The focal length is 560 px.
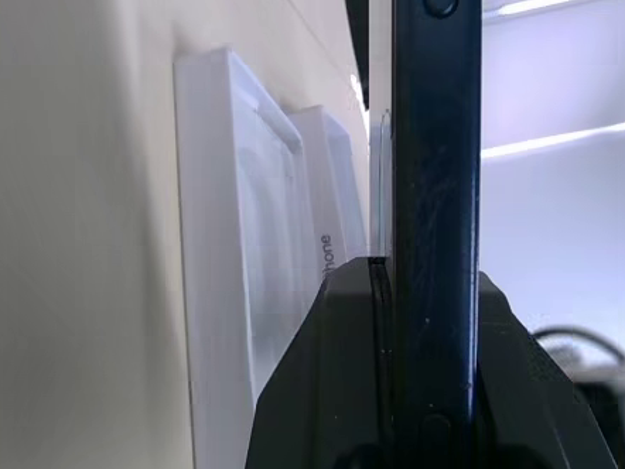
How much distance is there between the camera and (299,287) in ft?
0.948

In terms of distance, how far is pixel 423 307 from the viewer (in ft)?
0.197

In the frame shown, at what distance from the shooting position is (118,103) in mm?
156

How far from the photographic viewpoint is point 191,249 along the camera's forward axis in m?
0.184

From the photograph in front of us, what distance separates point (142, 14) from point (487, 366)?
159 mm

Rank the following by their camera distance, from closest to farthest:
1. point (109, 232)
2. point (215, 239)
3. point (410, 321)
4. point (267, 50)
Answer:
point (410, 321) < point (109, 232) < point (215, 239) < point (267, 50)

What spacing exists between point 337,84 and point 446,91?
514 mm

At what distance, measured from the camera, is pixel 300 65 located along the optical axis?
1.323ft

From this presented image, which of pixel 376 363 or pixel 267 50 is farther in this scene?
pixel 267 50

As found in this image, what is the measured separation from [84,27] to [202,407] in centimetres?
11.2

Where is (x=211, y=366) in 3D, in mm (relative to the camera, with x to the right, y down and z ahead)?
(-31, 41, 175)

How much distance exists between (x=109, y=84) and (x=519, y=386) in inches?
5.27

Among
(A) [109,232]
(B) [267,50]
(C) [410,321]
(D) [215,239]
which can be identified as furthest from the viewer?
(B) [267,50]

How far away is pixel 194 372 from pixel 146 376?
1.01 inches

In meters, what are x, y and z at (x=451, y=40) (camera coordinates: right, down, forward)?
(0.016, -0.022, 0.061)

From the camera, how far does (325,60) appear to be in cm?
51.0

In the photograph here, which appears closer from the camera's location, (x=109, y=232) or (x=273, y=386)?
(x=273, y=386)

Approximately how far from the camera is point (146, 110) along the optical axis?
17.2 cm

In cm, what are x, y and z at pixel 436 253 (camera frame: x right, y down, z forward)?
(1.4, 0.2, 6.0)

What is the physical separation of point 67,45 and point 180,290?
0.077 metres

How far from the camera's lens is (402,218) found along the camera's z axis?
6.0 cm

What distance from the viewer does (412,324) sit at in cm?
6.0
